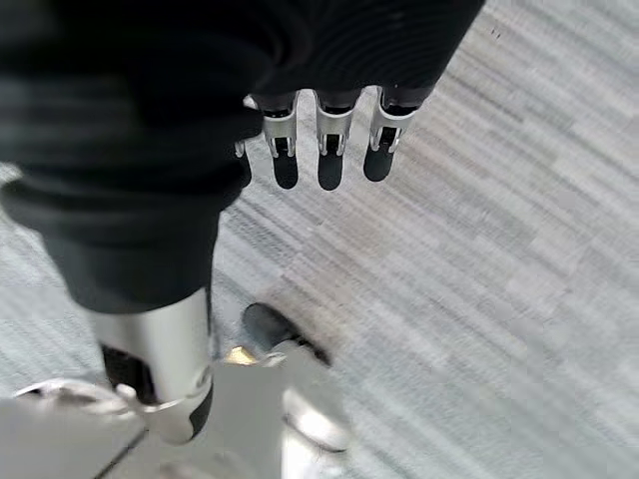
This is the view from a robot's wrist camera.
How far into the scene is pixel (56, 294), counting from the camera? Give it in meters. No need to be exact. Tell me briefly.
The estimated depth of pixel (56, 294) from the camera is 0.56 m.
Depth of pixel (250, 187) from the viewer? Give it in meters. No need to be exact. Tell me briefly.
Relative to the camera, pixel (250, 187) sits at a depth of 0.60 m.
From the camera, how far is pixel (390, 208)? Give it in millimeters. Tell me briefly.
The distance from the camera to pixel (390, 208) is 609 mm.
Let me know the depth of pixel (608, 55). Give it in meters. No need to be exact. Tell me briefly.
Along the camera's viewing axis, pixel (608, 55) is 0.71 m out.
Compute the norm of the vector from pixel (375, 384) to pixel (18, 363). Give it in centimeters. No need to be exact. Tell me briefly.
The straight-line distance between pixel (375, 384) and pixel (18, 363) is 62 cm.
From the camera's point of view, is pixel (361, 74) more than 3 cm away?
Yes
